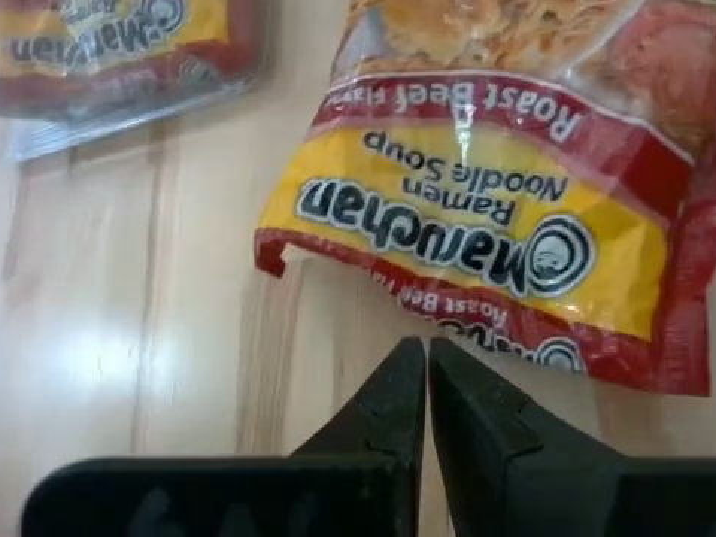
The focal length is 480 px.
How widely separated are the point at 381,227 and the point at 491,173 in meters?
0.036

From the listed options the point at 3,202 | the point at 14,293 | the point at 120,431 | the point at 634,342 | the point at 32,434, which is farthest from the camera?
the point at 3,202

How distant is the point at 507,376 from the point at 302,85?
0.154m

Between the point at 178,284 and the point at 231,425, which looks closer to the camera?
the point at 231,425

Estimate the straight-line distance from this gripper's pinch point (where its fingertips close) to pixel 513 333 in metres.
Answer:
0.036

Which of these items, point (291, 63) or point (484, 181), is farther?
point (291, 63)

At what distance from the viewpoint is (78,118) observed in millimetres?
274

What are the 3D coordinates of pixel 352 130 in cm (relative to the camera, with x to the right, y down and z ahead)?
(-0.1, -4.4, 15.6)

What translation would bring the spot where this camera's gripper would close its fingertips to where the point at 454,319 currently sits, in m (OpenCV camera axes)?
(0.013, -0.005, 0.032)

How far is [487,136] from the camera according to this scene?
143mm

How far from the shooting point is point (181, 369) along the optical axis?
0.686 feet

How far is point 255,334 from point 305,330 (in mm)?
23

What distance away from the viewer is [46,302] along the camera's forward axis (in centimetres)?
26.0

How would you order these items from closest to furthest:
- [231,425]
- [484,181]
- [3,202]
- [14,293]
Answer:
[484,181]
[231,425]
[14,293]
[3,202]

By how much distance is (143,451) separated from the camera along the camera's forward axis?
0.678 ft

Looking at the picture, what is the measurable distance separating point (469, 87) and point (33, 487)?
0.851ft

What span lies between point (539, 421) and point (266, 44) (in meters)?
0.225

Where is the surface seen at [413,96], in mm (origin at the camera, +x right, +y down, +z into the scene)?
(18, -55, 154)

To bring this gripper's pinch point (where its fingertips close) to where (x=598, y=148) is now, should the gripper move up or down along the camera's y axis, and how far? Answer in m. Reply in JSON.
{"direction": "up", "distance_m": 0.053}

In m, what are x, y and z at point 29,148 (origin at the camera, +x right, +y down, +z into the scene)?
(-0.202, -0.074, 0.306)

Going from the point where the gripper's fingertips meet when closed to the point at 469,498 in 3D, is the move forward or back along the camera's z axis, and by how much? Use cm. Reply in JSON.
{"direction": "back", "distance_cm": 3.6}

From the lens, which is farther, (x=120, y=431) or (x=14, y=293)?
(x=14, y=293)

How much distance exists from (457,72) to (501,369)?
0.095 meters

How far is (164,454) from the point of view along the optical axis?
0.202 metres

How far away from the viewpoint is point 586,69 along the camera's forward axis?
0.437 feet

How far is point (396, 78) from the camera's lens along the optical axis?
6.22 inches

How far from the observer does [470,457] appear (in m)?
0.071
